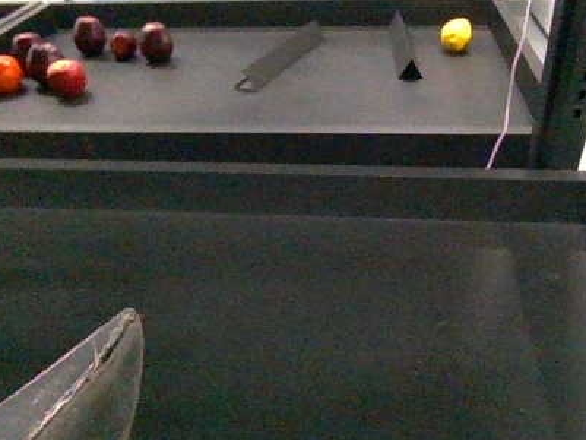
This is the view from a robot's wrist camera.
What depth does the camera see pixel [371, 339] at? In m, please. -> 0.628 meters
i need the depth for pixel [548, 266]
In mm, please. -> 701 millimeters
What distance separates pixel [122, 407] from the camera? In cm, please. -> 9.2 centimeters
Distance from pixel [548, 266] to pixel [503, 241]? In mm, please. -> 68 millimeters
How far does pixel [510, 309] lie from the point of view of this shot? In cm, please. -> 65.0 centimeters
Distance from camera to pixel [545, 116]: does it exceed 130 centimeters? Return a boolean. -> false
